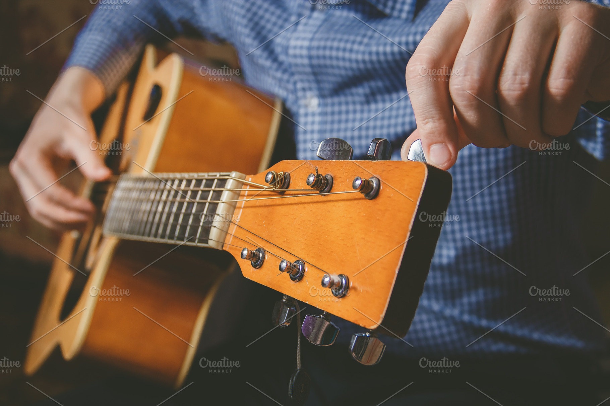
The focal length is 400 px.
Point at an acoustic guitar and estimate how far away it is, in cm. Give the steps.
Pixel: (265, 244)
Edges: (46, 293), (445, 207)
Apparent span = √((445 − 46)² + (293 − 207)²) = 408 px
Actual span ≈ 26.2 cm
Depth = focal length × actual span / apparent span = 400 × 26.2 / 408 = 25.7 cm
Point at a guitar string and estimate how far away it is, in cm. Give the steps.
Pixel: (278, 246)
Edges: (230, 222), (328, 273)
Apparent span = √((328 − 230)² + (273 − 222)²) = 110 px
Actual span ≈ 6.3 cm
Depth = focal length × actual span / apparent span = 400 × 6.3 / 110 = 22.9 cm
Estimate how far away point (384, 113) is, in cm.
34.3
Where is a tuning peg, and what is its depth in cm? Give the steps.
Pixel: (319, 330)
Edges: (303, 321), (336, 337)
Apparent span = √((336 − 303)² + (337 − 321)²) = 37 px
Actual span ≈ 1.9 cm
Depth = focal length × actual span / apparent span = 400 × 1.9 / 37 = 20.5 cm
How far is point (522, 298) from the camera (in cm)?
33.5
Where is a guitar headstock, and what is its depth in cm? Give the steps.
Pixel: (342, 235)
Edges: (229, 226), (435, 244)
Apparent span = √((435 − 229)² + (244 − 226)²) = 207 px
Actual span ≈ 10.6 cm
Depth = focal length × actual span / apparent span = 400 × 10.6 / 207 = 20.5 cm
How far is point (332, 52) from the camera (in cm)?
34.6
